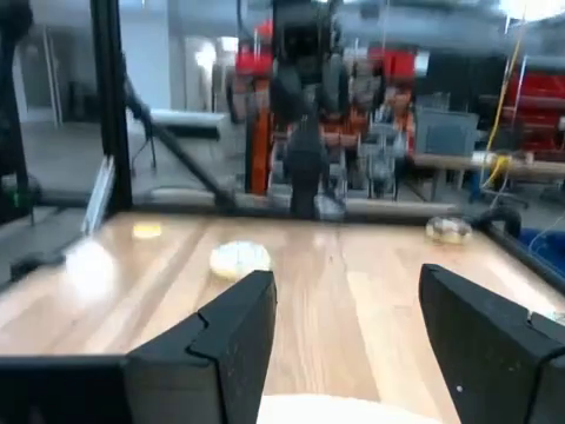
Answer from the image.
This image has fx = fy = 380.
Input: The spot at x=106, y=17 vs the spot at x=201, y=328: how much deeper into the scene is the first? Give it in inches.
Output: ~22.4 inches
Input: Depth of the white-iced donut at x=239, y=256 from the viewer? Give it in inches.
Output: ~20.1 inches
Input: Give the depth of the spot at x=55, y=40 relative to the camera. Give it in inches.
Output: ~176.3 inches
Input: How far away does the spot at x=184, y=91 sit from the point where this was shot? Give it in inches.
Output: ~177.7 inches
